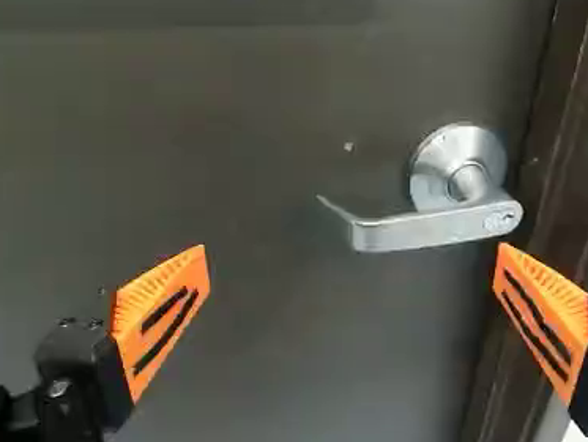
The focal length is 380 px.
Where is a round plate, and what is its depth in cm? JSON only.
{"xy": [454, 146], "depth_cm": 30.0}
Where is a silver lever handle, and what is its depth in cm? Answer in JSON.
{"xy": [468, 217], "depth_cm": 25.1}
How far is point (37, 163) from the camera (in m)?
0.250
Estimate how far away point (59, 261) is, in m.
0.276
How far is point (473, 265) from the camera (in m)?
0.373
